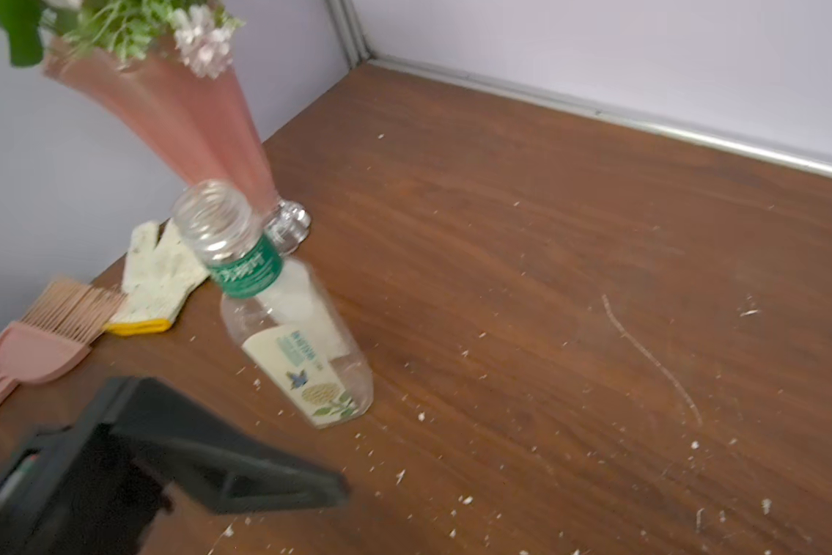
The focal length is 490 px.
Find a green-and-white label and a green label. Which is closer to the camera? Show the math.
Green-and-white label: pixel (282, 350), depth ≈ 33.7 cm
Green label: pixel (243, 277), depth ≈ 30.0 cm
Depths: 30.0 < 33.7
Answer: green label
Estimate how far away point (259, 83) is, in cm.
68.9
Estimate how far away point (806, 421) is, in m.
0.374
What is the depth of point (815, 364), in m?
0.400
